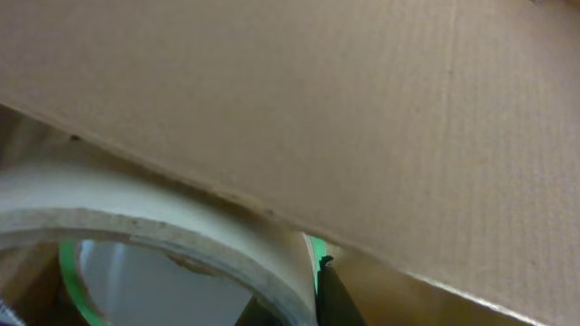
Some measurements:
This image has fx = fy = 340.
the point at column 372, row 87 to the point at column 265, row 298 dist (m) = 0.06
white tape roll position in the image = column 127, row 205
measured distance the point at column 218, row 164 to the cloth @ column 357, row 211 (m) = no cloth in this image
